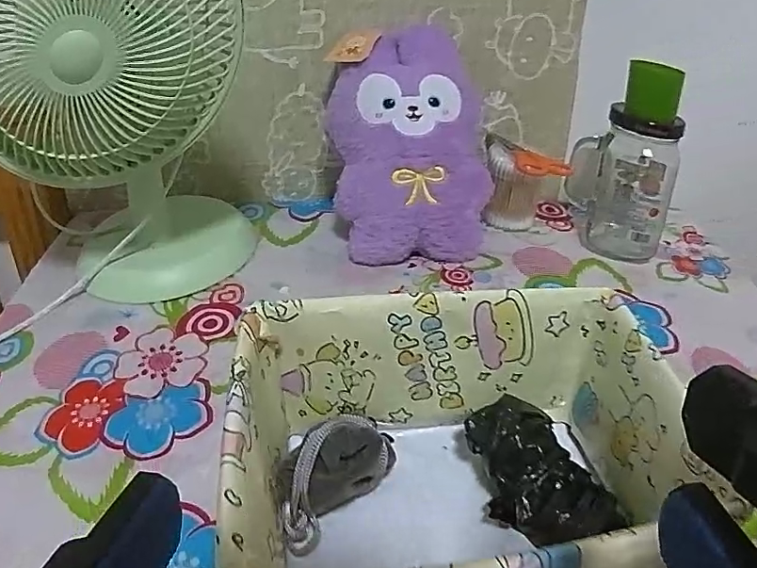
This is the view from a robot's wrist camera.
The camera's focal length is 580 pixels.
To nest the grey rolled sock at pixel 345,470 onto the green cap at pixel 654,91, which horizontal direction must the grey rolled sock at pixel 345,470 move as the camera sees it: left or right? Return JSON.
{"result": "right"}
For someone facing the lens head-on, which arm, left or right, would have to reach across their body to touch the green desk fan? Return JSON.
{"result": "left"}
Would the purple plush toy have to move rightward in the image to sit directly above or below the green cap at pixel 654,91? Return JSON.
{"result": "yes"}
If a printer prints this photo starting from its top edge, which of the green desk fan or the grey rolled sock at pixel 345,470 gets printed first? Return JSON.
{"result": "the green desk fan"}
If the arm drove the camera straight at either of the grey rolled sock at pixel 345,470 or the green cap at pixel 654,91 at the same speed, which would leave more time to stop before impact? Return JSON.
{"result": "the green cap"}
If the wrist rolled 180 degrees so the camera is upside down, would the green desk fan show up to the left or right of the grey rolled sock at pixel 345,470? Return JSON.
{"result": "right"}
